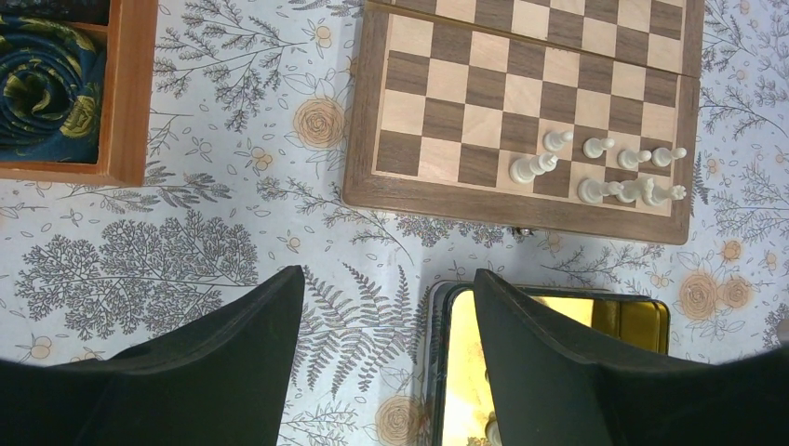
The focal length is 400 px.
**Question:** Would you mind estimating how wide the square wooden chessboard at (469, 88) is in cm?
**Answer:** 14.7 centimetres wide.

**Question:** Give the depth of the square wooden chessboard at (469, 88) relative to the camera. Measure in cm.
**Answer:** Roughly 30.2 centimetres.

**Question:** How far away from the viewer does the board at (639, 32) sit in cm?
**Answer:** Somewhere near 33.1 centimetres.

